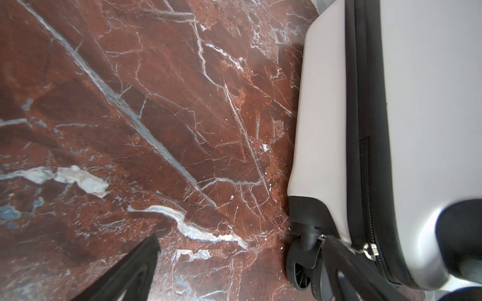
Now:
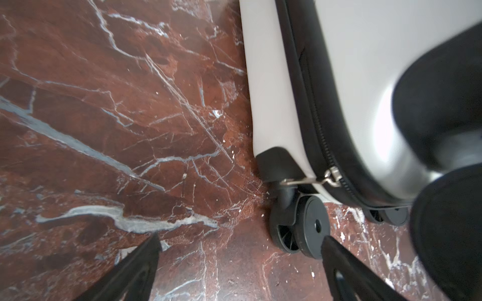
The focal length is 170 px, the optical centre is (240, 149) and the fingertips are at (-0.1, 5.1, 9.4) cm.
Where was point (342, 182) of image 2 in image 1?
[377, 258]
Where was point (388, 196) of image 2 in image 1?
[411, 282]
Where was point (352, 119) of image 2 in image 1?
[401, 217]
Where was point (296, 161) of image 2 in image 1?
[335, 221]
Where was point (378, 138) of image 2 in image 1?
[420, 242]
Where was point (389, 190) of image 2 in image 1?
[414, 278]
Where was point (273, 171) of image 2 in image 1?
[304, 215]
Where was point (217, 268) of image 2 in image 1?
[239, 286]
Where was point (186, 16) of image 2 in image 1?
[259, 55]
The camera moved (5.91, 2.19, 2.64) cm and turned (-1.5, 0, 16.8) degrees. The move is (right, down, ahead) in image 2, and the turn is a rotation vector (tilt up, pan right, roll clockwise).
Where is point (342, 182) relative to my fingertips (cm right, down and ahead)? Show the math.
Same point in image 1: (377, 258)
Lens distortion: small
Without the rotation = (377, 258) rotated by (1.5, 0, -16.8) degrees = (400, 209)
Disparity in x = 400 - 342 = 58 px
Pixels from centre = 400 - 240 = 160 px
Depth = (focal length * move right - pixels from centre * move ahead) / disparity = (170 * 5.91 - 160 * 2.64) / 58 = (1004.7 - 422.4) / 58 = 582.3 / 58 = 10.0 cm
Right of the camera = (x - centre x) * depth / focal length = (342 - 240) * 10.0 / 170 = 6.0 cm
Down from the camera = (y - centre y) * depth / focal length = (182 - 149) * 10.0 / 170 = 1.9 cm
Offset = (right, down, depth) - fingertips = (6.0, 1.9, 10.0) - (-0.1, 5.1, 9.4) = (6.1, -3.2, 0.6) cm
Between the fingers? no
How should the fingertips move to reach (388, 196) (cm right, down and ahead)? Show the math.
Same point in image 1: (411, 282)
Lens distortion: small
Without the rotation = (411, 282) rotated by (1.5, 0, -16.8) degrees = (438, 221)
Disparity in x = 438 - 388 = 50 px
Pixels from centre = 438 - 240 = 198 px
Depth = (focal length * move right - pixels from centre * move ahead) / disparity = (170 * 5.91 - 198 * 2.64) / 50 = (1004.7 - 522.72) / 50 = 481.98 / 50 = 9.6 cm
Right of the camera ~ 8.5 cm
Down from the camera ~ 2.5 cm
Offset = (right, down, depth) - fingertips = (8.5, 2.5, 9.6) - (-0.1, 5.1, 9.4) = (8.6, -2.6, 0.2) cm
Between the fingers? no
